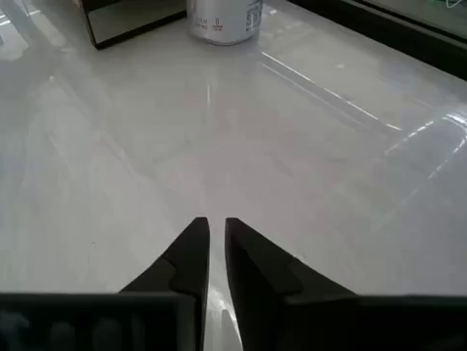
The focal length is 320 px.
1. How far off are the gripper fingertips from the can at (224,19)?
approx. 0.215 metres
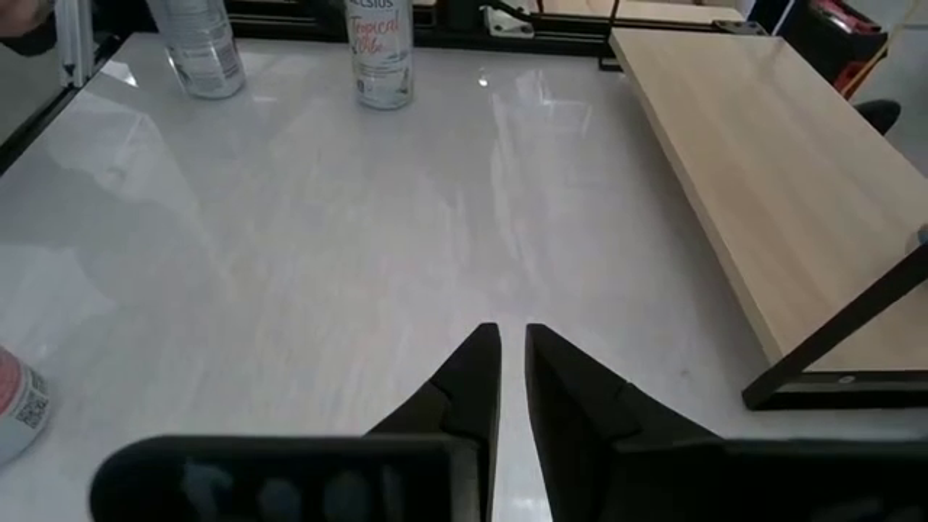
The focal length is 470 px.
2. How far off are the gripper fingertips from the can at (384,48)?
approx. 0.363 metres
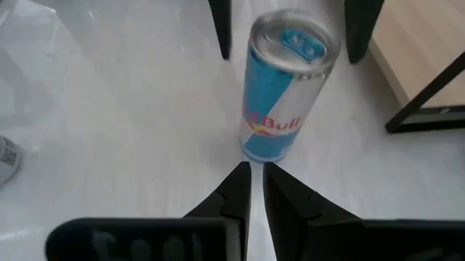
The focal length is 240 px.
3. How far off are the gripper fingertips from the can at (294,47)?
approx. 0.071 metres
